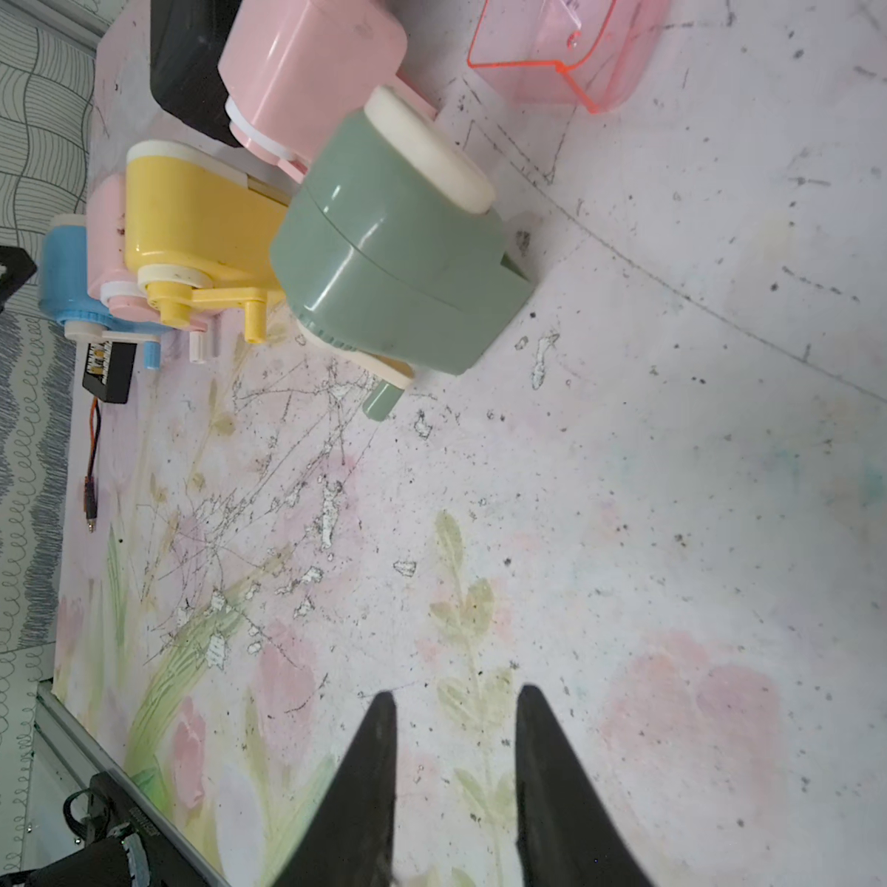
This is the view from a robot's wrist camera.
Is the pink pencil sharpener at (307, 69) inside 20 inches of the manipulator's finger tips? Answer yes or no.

Yes.

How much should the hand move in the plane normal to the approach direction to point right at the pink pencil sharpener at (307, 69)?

Left: 2.3 inches and up: 4.7 inches.

